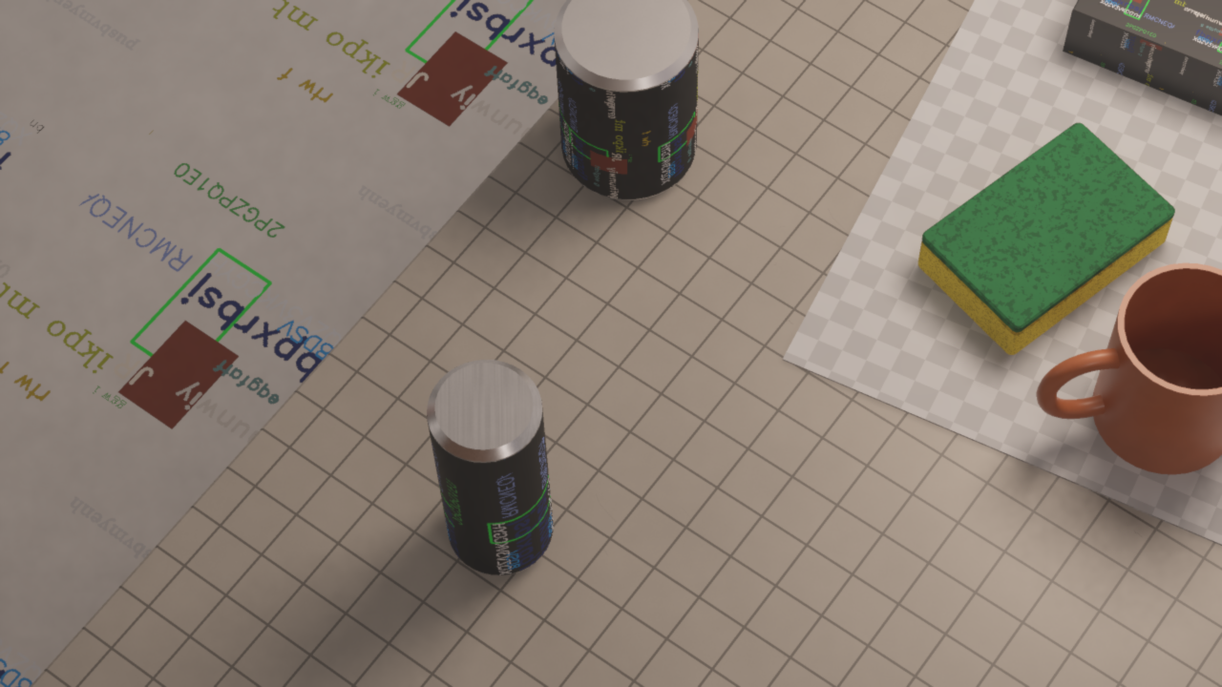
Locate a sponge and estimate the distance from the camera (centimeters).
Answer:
[1044, 238], 129.4 centimeters

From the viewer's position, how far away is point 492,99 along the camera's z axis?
235.2cm

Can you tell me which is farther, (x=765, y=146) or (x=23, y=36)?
(x=23, y=36)

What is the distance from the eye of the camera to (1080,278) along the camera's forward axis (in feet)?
4.20

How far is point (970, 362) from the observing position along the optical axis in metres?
1.29

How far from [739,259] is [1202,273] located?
0.808ft

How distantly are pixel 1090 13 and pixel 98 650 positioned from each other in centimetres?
62.4

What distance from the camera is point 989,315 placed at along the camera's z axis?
1.28m

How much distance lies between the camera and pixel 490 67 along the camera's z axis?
2.37 metres

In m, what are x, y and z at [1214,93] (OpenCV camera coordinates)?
(0.328, -0.136, 1.353)

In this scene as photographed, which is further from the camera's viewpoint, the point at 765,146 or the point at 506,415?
the point at 765,146

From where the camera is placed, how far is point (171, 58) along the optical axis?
2384mm

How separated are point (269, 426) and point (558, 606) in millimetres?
182

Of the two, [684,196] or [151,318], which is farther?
[151,318]

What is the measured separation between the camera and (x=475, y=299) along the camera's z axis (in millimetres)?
1320

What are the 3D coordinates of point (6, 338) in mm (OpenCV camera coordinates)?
(-543, -5, 2235)

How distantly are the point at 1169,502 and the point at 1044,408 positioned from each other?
0.08 meters

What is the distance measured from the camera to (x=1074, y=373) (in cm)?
121.0
